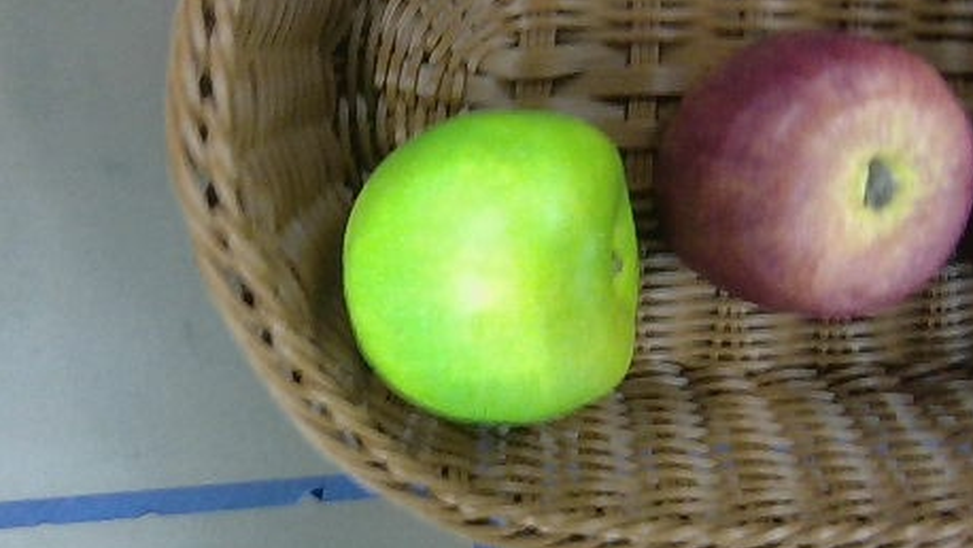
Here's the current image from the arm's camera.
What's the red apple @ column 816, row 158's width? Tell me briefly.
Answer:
The red apple @ column 816, row 158: about 7.9 cm.
